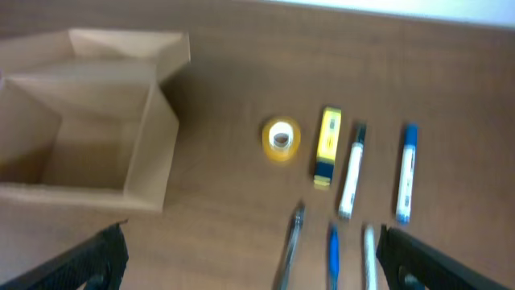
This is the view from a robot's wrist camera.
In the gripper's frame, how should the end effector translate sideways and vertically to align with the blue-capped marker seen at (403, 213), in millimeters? Go 184 millimeters to the right and 142 millimeters down.
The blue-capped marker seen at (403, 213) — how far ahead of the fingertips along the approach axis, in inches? 7.4 inches along the approach axis.
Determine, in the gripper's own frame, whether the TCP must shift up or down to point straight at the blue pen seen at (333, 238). For pointing at the blue pen seen at (333, 238), the required vertical shift in the tool frame is down.
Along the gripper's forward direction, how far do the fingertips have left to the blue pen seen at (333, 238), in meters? Looks like 0.172 meters.
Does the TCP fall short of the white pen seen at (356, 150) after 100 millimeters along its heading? yes
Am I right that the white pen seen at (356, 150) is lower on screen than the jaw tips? No.
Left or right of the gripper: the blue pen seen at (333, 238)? I'd say right.
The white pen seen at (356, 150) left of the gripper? no
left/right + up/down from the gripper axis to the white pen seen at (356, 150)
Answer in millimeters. To center the white pen seen at (356, 150) on the tool axis, the gripper moves 137 millimeters to the right and 85 millimeters down.
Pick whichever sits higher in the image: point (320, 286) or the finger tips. The finger tips are higher in the image.
